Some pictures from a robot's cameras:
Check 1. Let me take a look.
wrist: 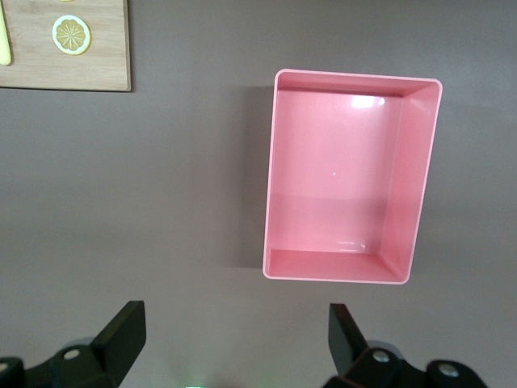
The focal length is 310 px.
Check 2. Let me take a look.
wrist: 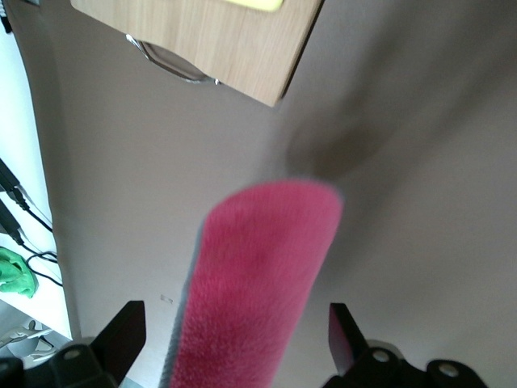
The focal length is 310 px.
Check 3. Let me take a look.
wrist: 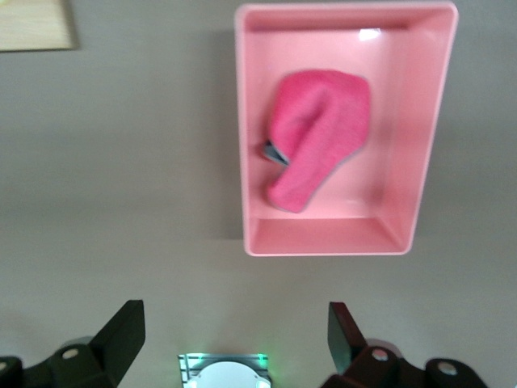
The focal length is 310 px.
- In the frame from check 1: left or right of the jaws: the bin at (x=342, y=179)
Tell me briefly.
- Right, as far as I can tell.
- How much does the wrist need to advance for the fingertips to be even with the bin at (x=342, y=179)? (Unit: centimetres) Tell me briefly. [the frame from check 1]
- Approximately 41 centimeters.
